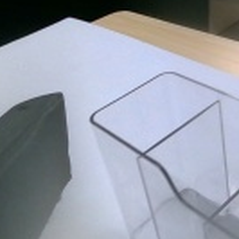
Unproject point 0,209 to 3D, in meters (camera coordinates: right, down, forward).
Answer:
(-0.019, 0.015, 0.071)

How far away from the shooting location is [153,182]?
0.604 feet

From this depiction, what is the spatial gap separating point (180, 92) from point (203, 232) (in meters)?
0.090

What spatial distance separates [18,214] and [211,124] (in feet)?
0.497

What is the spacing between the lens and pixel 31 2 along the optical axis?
3.942 feet

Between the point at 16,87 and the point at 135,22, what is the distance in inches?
9.56

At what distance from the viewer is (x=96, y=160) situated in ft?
1.134

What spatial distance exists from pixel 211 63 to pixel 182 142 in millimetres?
295

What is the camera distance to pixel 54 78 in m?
0.485

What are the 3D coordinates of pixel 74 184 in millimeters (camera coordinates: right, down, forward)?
(-33, 51, 327)

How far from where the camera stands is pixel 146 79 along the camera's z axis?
0.437 metres

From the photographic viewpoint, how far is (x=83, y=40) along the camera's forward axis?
1.845 ft

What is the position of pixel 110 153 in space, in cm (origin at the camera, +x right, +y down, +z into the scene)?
(-0.4, 1.8, 21.4)

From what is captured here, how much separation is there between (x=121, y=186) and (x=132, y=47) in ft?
1.017

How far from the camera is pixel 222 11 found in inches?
78.08

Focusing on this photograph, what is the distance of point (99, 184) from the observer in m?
0.320

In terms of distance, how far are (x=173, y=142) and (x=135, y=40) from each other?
13.75 inches

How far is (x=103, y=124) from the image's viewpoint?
222mm

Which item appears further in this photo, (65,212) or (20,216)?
(65,212)
